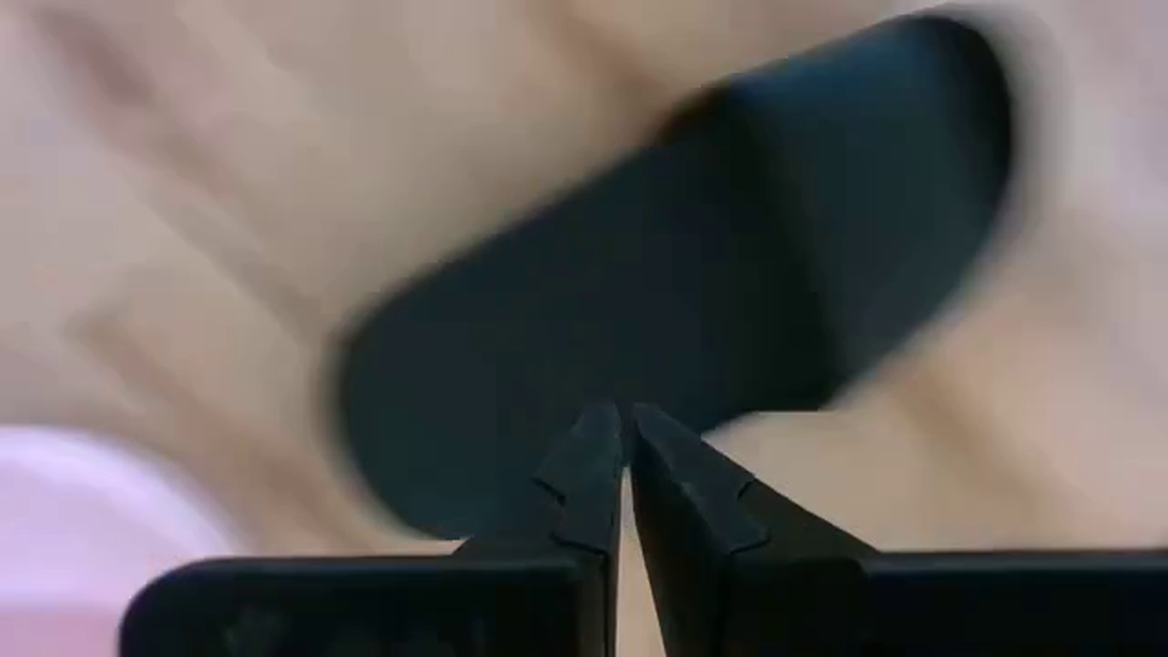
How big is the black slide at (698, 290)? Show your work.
True size ≈ 23.1 cm
Opposite edges: (382, 498), (1006, 89)
Size in the image = √((1006 − 382)² + (498 − 89)²) = 746 px
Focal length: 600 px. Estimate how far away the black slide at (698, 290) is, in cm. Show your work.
Depth = focal length × true size / size in the image = 600 × 23.1 / 746 = 18.6 cm
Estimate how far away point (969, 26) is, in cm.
18.7
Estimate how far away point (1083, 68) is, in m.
0.239
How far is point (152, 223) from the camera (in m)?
0.171
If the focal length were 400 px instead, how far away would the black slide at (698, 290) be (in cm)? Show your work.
Depth = focal length × true size / size in the image = 400 × 23.1 / 746 = 12.4 cm
